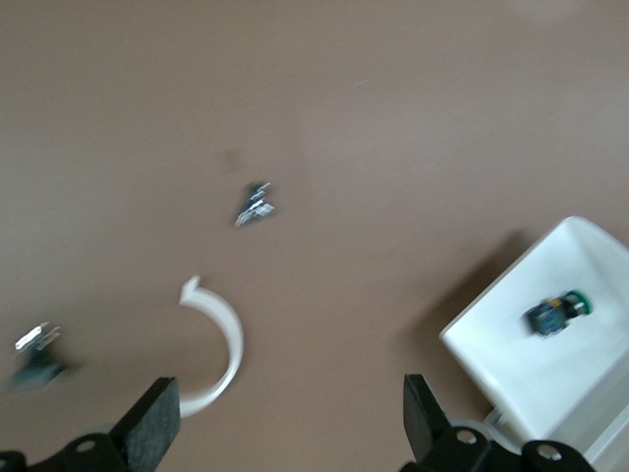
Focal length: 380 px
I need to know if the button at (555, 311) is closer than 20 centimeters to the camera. No
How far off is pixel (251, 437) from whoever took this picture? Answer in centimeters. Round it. Roughly 55 centimeters
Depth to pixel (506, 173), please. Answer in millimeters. Roughly 597 millimeters
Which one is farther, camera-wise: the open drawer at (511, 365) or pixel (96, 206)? The open drawer at (511, 365)
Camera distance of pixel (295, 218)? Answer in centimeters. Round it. Roughly 54 centimeters
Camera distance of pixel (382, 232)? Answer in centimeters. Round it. Roughly 56 centimeters
